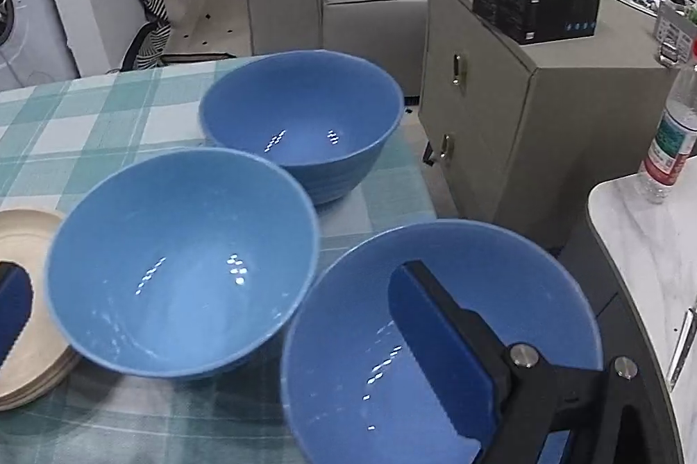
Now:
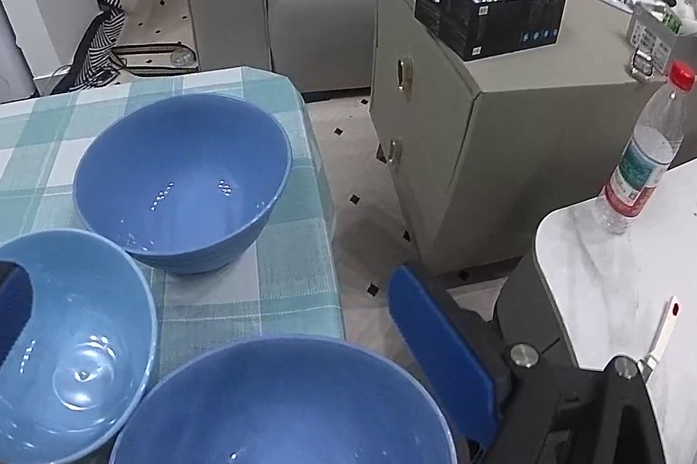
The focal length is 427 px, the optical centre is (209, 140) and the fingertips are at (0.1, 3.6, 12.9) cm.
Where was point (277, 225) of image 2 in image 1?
[378, 171]
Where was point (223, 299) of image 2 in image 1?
[336, 232]
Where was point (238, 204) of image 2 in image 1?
[346, 148]
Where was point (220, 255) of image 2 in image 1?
[332, 189]
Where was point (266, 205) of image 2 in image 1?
[376, 141]
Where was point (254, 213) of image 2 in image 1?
[365, 149]
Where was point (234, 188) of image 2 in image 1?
[342, 136]
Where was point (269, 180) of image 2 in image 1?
[381, 120]
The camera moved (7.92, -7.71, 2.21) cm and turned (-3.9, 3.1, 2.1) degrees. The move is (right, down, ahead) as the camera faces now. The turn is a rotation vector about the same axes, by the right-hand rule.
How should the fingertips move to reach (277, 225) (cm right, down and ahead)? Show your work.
In image 1: (378, 171)
Lens distortion: small
Corrected for the turn = (378, 171) rotated by (3.9, -3.1, -2.1) degrees = (352, 136)
Disparity in y = 136 - 225 = -89 px
Pixels from centre = 136 - 140 = -4 px
Depth = (focal length * move down - pixels from centre * move ahead) / disparity = (427 * (-7.71) - (-4) * 2.21) / (-89) = (-3292.17 - (-8.84)) / (-89) = -3283.33 / (-89) = 36.9 cm
Right of the camera ~ 6.0 cm
Down from the camera ~ 7.5 cm
Offset = (right, down, depth) - fingertips = (6.0, 7.5, 36.9) - (0.1, 3.6, 12.9) = (5.9, 3.9, 24.0) cm
Between the fingers? no
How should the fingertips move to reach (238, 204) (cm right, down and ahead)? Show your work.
In image 1: (346, 148)
Lens distortion: small
Corrected for the turn = (346, 148) rotated by (3.9, -3.1, -2.1) degrees = (321, 114)
Disparity in y = 114 - 204 = -90 px
Pixels from centre = 114 - 140 = -26 px
Depth = (focal length * move down - pixels from centre * move ahead) / disparity = (427 * (-7.71) - (-26) * 2.21) / (-90) = (-3292.17 - (-57.46)) / (-90) = -3234.71 / (-90) = 35.9 cm
Right of the camera = (x - centre x) * depth / focal length = (238 - 209) * 35.9 / 427 = 2.4 cm
Down from the camera = (y - centre y) * depth / focal length = (204 - 140) * 35.9 / 427 = 5.4 cm
Offset = (right, down, depth) - fingertips = (2.4, 5.4, 35.9) - (0.1, 3.6, 12.9) = (2.3, 1.8, 23.0) cm
Between the fingers? no
